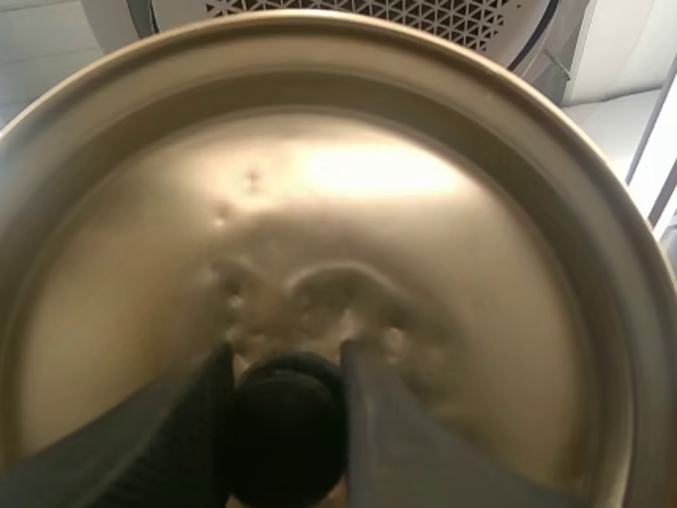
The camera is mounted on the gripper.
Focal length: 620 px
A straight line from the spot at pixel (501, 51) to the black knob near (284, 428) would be 139cm long.
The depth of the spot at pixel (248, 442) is 12cm.
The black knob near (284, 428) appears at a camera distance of 12cm.
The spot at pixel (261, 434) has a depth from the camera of 12cm.
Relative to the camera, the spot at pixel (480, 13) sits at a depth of 126cm.
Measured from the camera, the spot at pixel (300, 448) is 12cm away.
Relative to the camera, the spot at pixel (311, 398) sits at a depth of 12cm.
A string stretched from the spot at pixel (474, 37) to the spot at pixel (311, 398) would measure 133cm.
